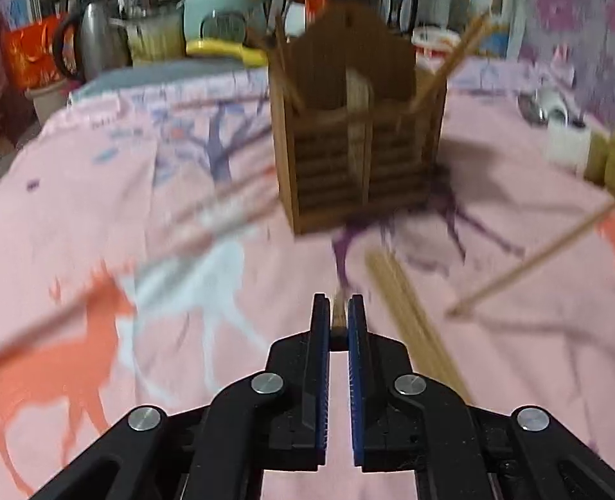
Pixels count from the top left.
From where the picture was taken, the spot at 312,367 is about 86 mm away.
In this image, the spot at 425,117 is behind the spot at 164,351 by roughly 47 mm.
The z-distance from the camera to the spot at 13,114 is 1592 mm.
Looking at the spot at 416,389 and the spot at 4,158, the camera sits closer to the spot at 416,389.
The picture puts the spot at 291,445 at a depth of 68 mm.
